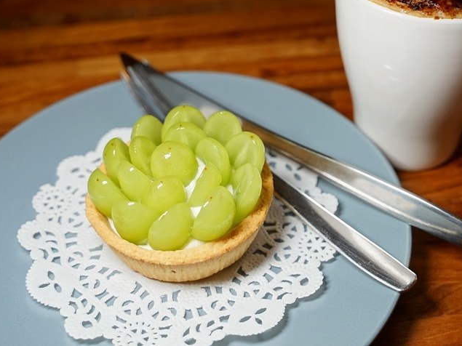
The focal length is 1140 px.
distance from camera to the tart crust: 46.1 cm
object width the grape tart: 7.5 cm
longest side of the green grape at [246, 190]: 2.5 cm
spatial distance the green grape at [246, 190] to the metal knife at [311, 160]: 6.4 cm
